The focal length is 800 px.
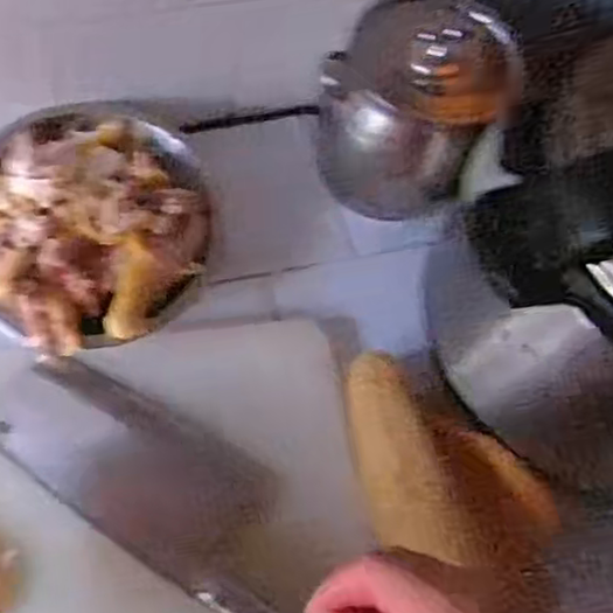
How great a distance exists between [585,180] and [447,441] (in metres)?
0.216

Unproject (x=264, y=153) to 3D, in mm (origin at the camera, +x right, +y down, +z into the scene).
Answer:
(-42, -144, 749)

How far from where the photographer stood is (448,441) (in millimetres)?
630

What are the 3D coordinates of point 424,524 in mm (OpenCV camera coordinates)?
(76, 149, 586)

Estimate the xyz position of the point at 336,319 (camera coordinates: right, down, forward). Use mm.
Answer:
(20, 9, 635)

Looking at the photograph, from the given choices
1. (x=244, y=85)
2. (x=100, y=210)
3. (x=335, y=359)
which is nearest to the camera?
(x=100, y=210)

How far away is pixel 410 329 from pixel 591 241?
0.883 feet

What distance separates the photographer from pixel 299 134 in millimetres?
730

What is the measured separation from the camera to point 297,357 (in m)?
0.653

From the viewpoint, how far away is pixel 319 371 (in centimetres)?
64.5

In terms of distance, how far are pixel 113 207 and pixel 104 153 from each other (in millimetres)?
70

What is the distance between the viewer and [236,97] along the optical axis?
0.708m

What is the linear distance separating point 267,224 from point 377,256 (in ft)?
0.367

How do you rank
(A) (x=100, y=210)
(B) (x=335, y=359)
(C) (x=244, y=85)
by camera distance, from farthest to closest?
(C) (x=244, y=85), (B) (x=335, y=359), (A) (x=100, y=210)

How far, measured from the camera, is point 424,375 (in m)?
0.636

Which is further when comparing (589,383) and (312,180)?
(312,180)

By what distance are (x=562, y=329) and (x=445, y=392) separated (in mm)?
91

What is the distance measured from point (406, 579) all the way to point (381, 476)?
0.265m

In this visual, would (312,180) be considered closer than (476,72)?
No

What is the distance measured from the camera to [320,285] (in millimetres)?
765

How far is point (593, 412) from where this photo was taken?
63.5cm

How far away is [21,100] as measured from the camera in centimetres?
61.5

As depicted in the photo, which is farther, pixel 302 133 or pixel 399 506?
pixel 302 133
